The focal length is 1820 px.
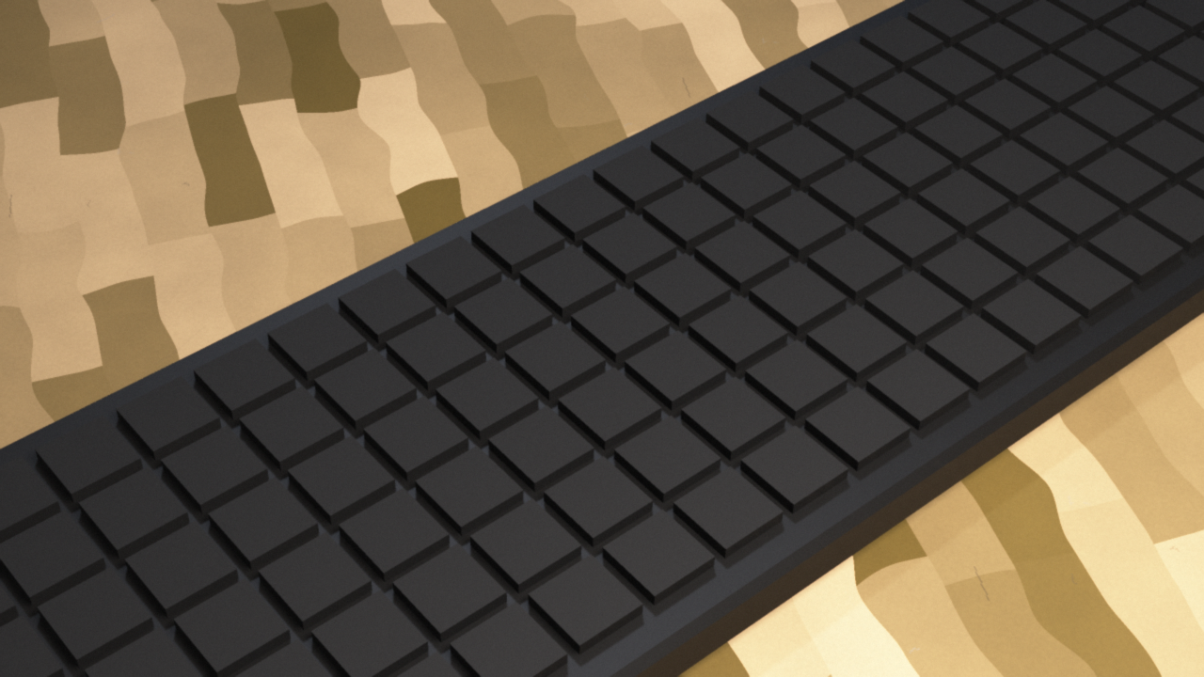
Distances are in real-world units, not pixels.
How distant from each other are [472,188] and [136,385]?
0.11 m

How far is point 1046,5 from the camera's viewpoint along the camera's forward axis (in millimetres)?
511

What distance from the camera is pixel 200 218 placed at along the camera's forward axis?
46.3cm

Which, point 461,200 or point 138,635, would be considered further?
point 461,200

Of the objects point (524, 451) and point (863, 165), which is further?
point (863, 165)

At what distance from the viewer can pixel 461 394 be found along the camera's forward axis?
0.40 meters

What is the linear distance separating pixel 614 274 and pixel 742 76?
0.11m

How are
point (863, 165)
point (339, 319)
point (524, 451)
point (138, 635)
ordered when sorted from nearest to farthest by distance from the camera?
point (138, 635), point (524, 451), point (339, 319), point (863, 165)

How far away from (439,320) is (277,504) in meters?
0.06

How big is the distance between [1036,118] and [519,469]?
182mm

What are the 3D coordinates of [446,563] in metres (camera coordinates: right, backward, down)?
(-0.031, -0.362, 0.045)

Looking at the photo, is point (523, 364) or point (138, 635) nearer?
point (138, 635)

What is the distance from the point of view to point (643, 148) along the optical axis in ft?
1.51

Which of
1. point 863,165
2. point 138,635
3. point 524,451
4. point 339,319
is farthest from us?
point 863,165

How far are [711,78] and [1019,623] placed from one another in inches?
7.78

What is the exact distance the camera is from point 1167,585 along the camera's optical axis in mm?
383

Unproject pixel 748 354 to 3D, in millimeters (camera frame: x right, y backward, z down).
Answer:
(33, -407, 3)

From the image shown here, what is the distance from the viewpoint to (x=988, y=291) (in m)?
0.42

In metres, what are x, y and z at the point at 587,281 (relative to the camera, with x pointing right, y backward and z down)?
(-0.003, -0.423, -0.013)

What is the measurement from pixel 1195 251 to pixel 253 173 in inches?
9.40

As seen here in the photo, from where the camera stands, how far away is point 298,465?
380 millimetres

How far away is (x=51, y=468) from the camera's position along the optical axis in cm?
37.8

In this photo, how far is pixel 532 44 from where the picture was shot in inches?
20.54
